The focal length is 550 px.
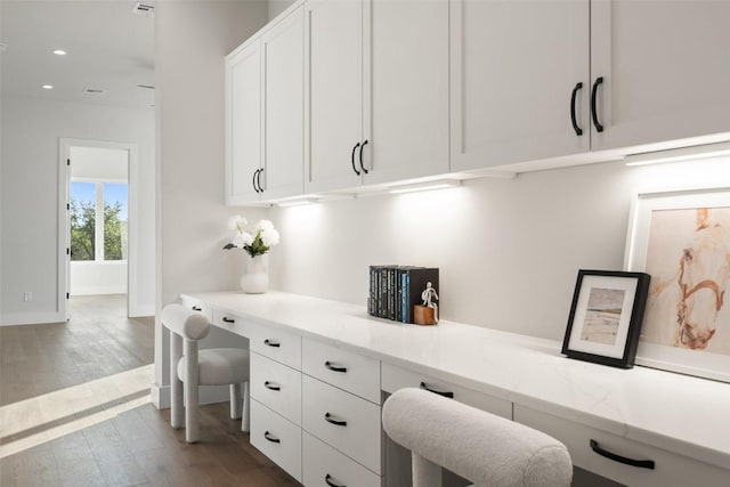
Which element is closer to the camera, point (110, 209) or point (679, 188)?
point (679, 188)

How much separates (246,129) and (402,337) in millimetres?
2082

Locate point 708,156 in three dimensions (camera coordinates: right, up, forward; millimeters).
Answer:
(905, 228, 1456)

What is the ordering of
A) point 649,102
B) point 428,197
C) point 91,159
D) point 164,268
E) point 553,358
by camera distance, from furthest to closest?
point 91,159, point 164,268, point 428,197, point 553,358, point 649,102

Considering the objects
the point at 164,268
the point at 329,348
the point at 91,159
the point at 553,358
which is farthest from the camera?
the point at 91,159

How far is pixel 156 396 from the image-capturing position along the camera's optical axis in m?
3.70

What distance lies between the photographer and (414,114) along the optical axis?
2.08 metres

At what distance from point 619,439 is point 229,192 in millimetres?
3179

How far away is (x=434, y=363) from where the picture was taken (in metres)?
1.57

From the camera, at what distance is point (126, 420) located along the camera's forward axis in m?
3.44

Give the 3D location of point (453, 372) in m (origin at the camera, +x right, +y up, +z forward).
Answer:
(0.23, -0.34, 1.47)

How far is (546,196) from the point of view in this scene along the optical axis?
1.92 meters

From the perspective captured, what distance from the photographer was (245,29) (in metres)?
3.98

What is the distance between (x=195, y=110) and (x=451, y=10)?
239 centimetres

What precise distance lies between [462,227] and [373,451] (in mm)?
966

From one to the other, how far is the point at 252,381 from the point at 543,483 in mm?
1962

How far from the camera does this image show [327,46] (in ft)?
8.55

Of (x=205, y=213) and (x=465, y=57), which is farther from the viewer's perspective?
(x=205, y=213)

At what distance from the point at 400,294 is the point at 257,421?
94 cm

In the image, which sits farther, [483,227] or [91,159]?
[91,159]

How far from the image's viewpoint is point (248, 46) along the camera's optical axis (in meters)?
3.48

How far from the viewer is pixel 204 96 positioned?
3826mm

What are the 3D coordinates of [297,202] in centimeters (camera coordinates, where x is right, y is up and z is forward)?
(-42, 25, 341)
